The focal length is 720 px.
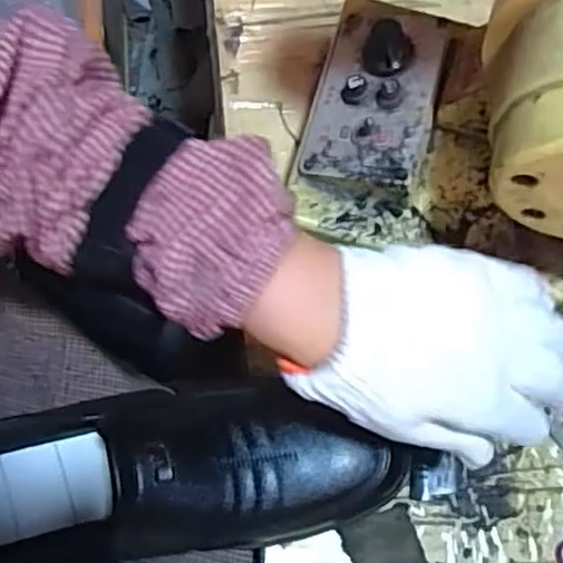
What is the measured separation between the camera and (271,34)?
544 mm

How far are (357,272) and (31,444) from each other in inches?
8.93

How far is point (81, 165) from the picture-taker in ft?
0.99

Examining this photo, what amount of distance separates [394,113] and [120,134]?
7.28 inches

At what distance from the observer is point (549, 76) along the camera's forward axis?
0.32 m

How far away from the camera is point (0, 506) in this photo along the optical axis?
0.40 metres

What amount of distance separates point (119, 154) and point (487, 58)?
0.636ft

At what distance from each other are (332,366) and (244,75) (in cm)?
29.4

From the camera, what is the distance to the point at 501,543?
1.423ft

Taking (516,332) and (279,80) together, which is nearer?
(516,332)

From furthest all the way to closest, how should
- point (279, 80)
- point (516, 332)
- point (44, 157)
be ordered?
1. point (279, 80)
2. point (516, 332)
3. point (44, 157)

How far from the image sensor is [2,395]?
17.13 inches

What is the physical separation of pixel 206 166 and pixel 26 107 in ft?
0.26

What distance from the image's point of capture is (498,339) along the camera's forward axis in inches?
12.92

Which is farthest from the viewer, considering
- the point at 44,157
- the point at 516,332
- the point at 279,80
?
the point at 279,80

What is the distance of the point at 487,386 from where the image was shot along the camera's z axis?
31.6 centimetres

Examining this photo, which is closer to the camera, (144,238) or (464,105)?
(144,238)

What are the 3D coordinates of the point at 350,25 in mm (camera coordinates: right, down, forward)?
(42, -160, 471)

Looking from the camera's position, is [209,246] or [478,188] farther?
[478,188]

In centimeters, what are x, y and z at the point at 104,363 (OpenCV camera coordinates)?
(-11.9, 5.5, 47.0)

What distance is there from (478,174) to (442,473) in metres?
0.18

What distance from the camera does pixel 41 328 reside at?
0.47m

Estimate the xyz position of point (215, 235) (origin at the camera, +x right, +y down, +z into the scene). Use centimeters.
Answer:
(-2.8, -1.9, 30.2)
